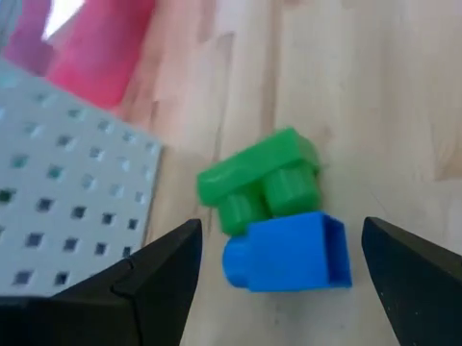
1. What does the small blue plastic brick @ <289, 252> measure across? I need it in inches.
1.2 inches.
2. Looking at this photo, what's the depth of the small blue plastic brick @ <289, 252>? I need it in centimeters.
13.6 centimeters.
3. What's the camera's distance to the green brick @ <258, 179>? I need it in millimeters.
158 millimeters.
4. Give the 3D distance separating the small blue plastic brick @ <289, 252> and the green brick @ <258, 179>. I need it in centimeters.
4.1 centimeters.
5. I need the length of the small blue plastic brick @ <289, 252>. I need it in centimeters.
6.1 centimeters.
